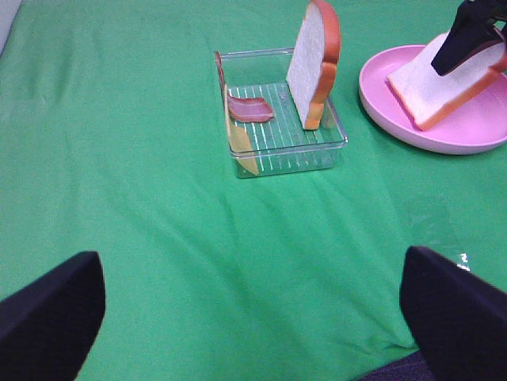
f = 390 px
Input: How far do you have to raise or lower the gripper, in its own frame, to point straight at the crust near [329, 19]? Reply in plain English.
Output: A correction of 77mm up.
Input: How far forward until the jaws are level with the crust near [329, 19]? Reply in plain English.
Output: 363mm forward.
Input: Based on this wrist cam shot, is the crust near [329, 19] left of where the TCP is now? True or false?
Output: false
